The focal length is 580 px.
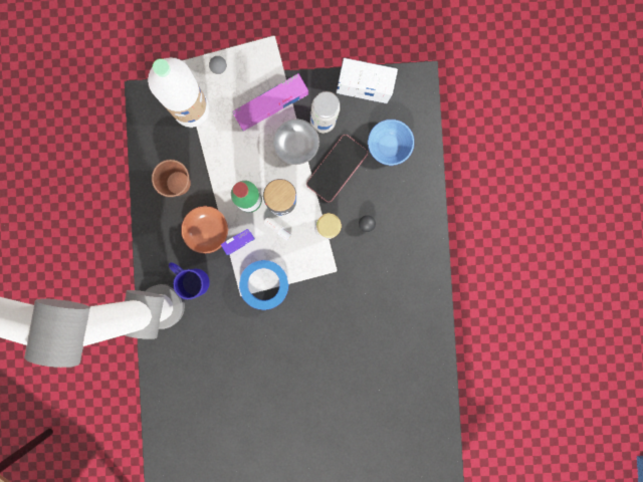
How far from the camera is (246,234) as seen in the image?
1296mm

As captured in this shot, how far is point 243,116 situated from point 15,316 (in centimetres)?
69.9

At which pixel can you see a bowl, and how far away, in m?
[295,142], 1.382 m

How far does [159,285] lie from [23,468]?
1357mm

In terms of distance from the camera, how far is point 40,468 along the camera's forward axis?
215.6 cm

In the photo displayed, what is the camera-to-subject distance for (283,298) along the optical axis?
1.35 metres

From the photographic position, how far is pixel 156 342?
136.4 centimetres

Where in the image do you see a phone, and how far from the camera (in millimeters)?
(337, 168), 1381 millimeters

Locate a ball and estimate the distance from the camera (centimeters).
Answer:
(217, 64), 134.0 centimeters

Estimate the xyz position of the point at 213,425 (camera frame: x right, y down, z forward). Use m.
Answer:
(-0.257, 0.438, 1.366)

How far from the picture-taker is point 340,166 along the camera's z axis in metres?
1.38

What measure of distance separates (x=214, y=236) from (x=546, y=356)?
1.48 m

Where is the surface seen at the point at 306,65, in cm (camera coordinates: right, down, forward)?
(-5.7, -67.5, 223.5)

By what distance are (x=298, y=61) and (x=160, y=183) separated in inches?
43.44

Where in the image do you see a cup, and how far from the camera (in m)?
[171, 178], 1.370 m

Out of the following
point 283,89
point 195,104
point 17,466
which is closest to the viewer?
point 195,104

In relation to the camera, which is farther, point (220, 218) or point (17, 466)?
point (17, 466)

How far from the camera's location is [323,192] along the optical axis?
1378 millimetres

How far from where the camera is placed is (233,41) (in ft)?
7.30

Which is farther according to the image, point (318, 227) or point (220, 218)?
point (220, 218)

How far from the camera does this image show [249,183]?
4.028 ft
